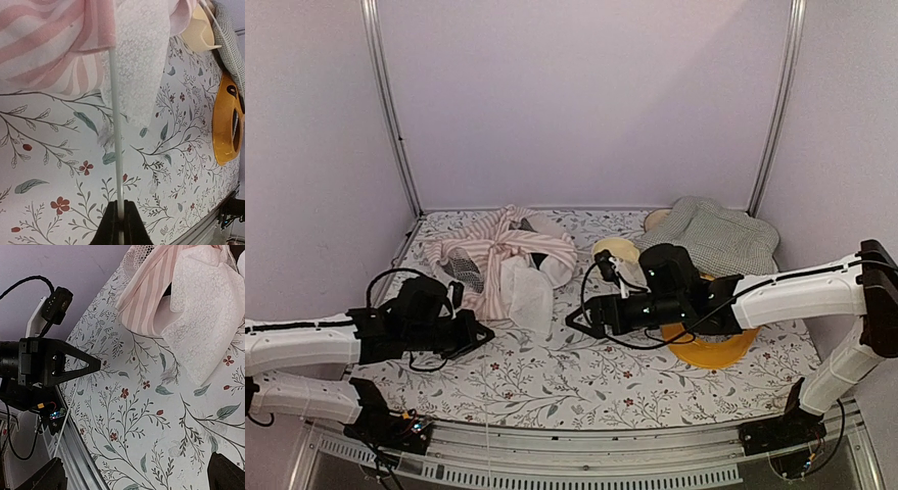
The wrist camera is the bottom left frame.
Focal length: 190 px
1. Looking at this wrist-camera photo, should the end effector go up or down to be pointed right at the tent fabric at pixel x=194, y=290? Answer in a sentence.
Shift up, then it points at the tent fabric at pixel x=194, y=290.
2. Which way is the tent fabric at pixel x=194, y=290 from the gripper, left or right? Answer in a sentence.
The answer is right.
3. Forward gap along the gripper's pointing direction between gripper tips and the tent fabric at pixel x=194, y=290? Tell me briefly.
Roughly 18.9 cm ahead of the tips.
